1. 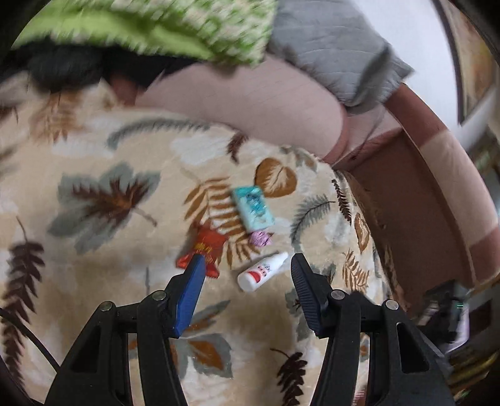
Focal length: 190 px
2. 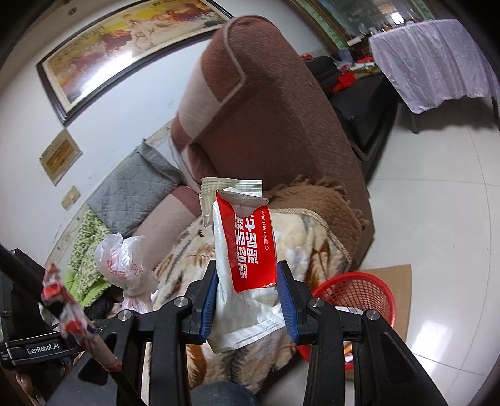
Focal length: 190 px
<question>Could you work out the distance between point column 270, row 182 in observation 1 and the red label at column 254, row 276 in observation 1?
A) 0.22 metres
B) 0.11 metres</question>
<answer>A) 0.22 metres</answer>
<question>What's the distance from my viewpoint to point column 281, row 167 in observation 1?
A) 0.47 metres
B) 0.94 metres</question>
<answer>A) 0.47 metres</answer>
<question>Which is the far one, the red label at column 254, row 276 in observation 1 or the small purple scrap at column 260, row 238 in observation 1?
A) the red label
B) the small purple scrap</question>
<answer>B) the small purple scrap</answer>
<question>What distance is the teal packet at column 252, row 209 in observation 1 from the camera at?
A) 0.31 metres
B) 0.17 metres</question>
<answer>A) 0.31 metres</answer>
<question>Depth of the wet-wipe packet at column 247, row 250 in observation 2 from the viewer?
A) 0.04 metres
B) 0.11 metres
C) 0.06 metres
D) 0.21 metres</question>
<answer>B) 0.11 metres</answer>
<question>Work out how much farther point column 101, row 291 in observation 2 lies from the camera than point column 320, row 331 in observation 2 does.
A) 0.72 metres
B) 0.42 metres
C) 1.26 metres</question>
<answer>A) 0.72 metres</answer>
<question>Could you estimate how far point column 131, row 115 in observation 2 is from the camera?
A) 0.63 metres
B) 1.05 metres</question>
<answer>B) 1.05 metres</answer>
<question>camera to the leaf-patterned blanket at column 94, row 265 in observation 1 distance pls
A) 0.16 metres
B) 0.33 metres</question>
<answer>A) 0.16 metres</answer>
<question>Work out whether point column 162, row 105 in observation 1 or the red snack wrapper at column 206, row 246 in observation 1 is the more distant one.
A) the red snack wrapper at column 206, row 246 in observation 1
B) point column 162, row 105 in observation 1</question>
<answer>B) point column 162, row 105 in observation 1</answer>
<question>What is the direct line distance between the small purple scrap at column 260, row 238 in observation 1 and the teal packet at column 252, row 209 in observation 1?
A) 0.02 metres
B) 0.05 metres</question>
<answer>B) 0.05 metres</answer>
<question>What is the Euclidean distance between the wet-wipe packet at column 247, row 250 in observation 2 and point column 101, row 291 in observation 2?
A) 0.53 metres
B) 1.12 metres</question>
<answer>B) 1.12 metres</answer>
